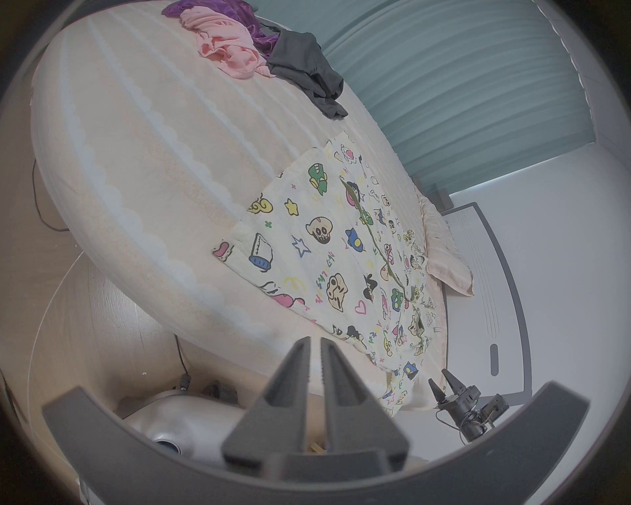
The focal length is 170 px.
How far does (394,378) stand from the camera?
0.912ft

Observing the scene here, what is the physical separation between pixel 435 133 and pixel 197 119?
176.6 cm

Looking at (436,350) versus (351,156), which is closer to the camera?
(351,156)

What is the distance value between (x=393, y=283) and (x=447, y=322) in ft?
2.591

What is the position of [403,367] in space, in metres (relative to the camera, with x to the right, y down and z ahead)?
(0.197, 0.251, 0.304)

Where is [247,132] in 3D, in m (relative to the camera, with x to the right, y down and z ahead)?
(-0.086, -0.155, 0.184)

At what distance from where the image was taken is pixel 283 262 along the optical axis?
175 mm

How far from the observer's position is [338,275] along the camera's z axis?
8.98 inches

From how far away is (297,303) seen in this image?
174 mm

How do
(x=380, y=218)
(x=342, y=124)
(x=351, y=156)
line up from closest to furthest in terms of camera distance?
(x=351, y=156)
(x=380, y=218)
(x=342, y=124)

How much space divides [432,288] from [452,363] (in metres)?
0.415

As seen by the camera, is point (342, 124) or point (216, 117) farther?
point (342, 124)

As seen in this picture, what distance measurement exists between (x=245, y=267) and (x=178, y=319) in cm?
7.2

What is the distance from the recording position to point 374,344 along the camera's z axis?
0.247m

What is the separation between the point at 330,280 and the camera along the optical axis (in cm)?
21.7

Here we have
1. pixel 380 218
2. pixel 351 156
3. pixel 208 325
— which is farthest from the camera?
pixel 380 218

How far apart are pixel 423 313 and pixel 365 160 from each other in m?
0.499

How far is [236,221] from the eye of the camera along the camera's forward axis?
15.0cm

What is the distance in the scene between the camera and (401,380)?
0.296 m

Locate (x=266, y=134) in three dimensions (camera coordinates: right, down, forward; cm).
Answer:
(-6.7, -16.7, 20.8)

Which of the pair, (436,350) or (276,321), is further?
(436,350)

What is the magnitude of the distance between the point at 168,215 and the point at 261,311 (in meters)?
0.114

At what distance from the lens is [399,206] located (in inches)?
23.24
